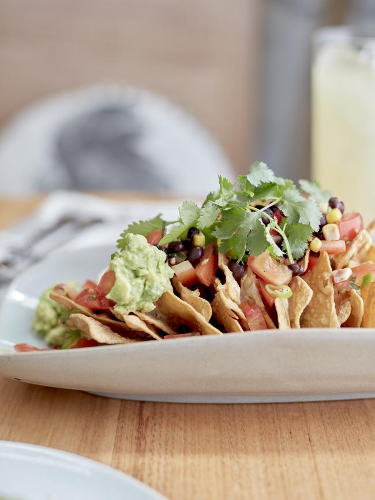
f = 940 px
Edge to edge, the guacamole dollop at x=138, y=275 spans 43 mm.
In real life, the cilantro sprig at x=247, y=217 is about 121 mm long.
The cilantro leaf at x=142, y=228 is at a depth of 613 mm.
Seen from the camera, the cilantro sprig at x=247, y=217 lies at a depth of 562 mm.
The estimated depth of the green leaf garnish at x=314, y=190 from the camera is 629 mm.
